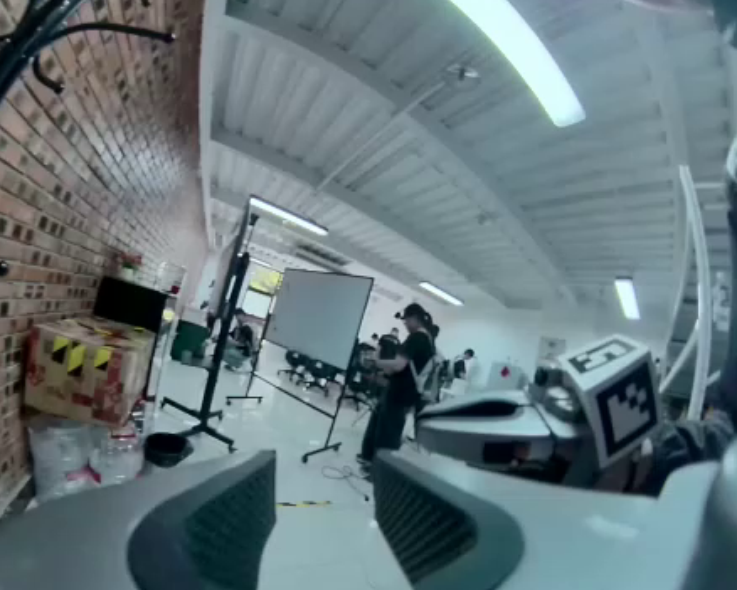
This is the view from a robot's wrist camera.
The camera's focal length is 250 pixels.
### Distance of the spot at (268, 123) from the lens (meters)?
approx. 2.378 m

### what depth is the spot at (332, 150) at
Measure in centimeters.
approx. 266.2 cm

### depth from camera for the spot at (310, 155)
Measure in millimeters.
approx. 2818 mm

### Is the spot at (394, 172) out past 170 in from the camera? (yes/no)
no

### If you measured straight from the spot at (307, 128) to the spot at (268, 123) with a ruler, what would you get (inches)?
approx. 17.4 in

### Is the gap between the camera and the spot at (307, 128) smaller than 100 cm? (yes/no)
no

